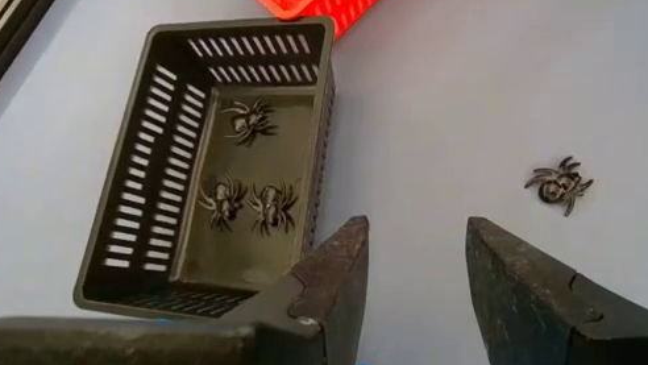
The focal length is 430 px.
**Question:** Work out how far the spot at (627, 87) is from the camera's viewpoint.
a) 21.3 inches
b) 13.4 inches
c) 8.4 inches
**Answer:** c) 8.4 inches

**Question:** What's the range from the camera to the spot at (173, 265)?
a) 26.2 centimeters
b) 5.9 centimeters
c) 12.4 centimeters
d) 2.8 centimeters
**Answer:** a) 26.2 centimeters

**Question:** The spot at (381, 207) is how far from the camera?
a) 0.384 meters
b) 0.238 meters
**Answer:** b) 0.238 meters

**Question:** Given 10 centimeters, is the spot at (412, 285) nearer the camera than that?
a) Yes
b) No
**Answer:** b) No

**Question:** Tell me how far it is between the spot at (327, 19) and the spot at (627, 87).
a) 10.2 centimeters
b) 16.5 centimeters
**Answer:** b) 16.5 centimeters

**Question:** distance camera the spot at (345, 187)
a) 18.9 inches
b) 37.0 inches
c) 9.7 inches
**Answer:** c) 9.7 inches

